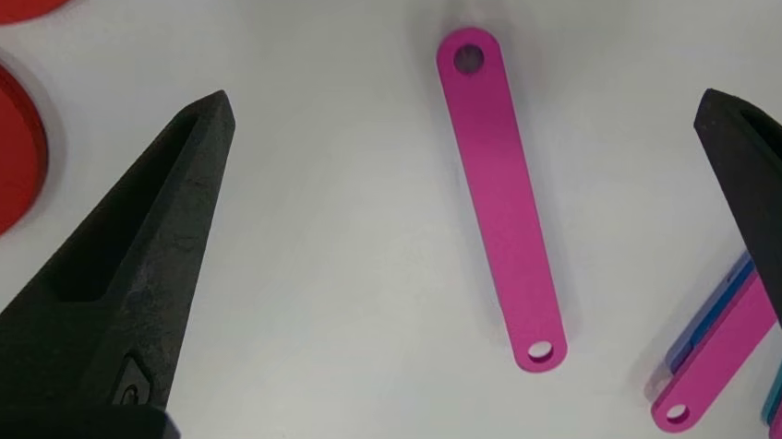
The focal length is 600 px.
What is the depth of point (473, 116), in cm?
18.7
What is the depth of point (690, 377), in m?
0.227
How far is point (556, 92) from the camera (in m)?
0.198
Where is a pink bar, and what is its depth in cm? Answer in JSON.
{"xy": [473, 76], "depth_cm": 18.3}
